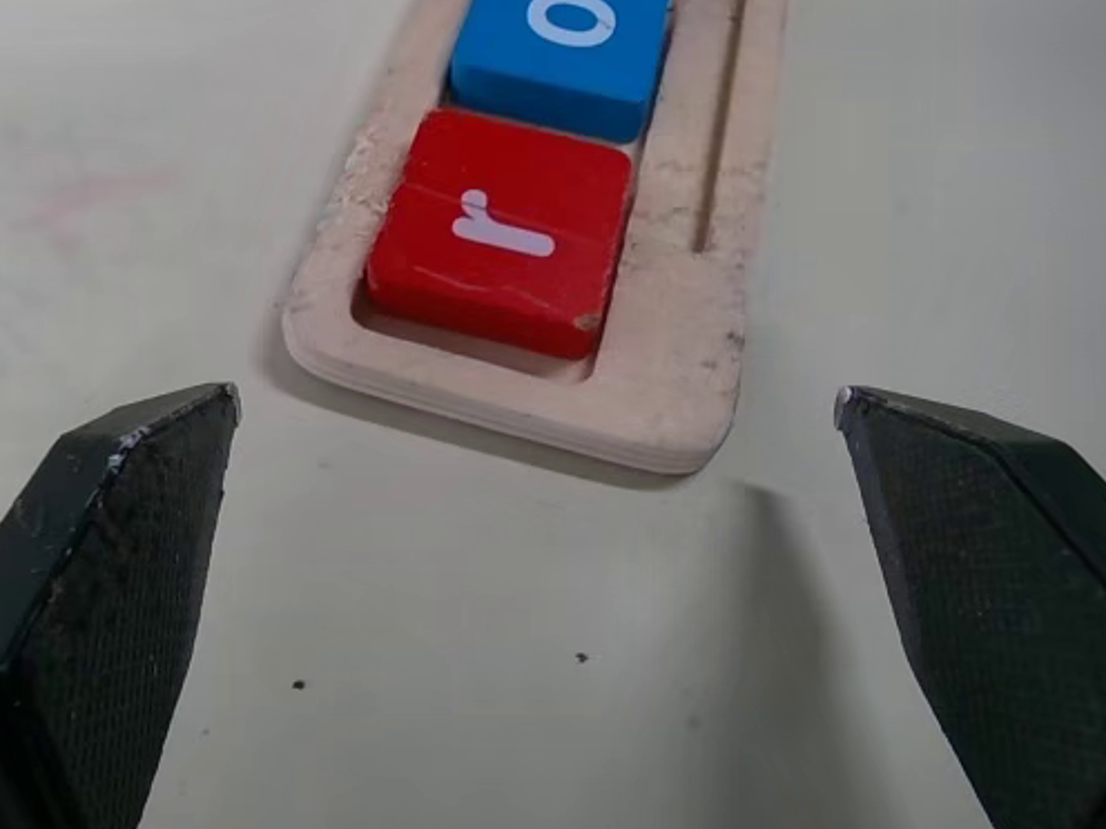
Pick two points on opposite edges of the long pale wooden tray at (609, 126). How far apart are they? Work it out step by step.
Physical size ≈ 6.1 cm
Edge pixels: (376, 95), (767, 148)
Apparent size = √((767 - 376)² + (148 - 95)²) = 395 px
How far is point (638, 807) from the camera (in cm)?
9.4
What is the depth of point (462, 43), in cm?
13.8
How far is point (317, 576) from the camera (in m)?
0.105
